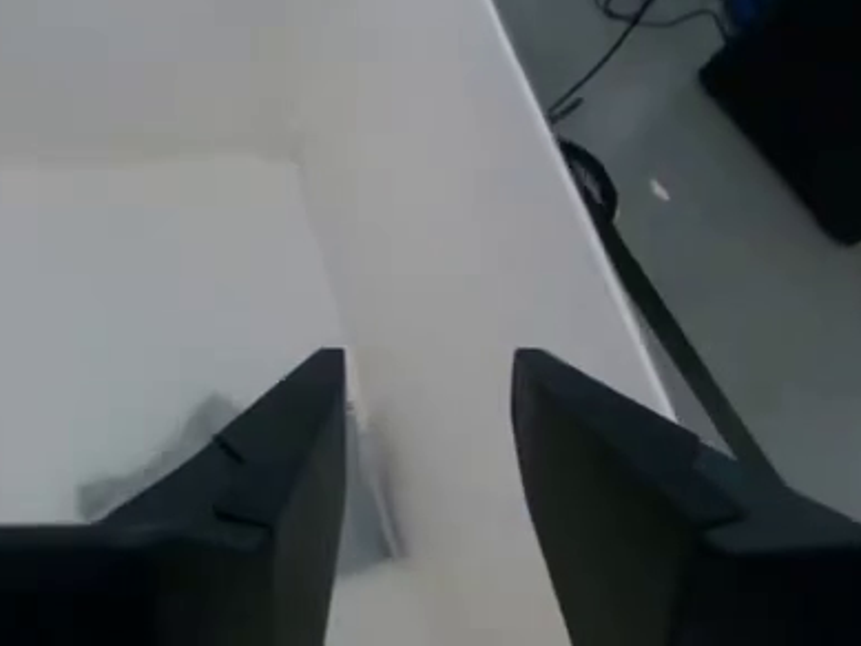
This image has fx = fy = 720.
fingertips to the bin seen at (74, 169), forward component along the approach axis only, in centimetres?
33.9 centimetres
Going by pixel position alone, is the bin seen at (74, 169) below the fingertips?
no
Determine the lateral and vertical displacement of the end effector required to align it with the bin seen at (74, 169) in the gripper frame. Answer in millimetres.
191 millimetres to the left / 53 millimetres down
